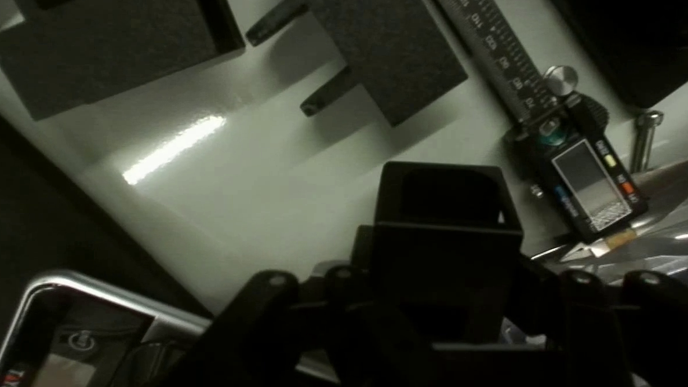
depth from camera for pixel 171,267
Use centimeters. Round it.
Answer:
22 cm
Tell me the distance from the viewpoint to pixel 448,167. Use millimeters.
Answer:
156 mm
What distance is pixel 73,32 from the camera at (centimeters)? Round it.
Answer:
14 cm
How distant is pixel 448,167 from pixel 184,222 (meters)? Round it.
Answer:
0.13 m
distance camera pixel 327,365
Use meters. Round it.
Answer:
0.23 m
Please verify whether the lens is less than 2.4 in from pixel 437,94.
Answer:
No
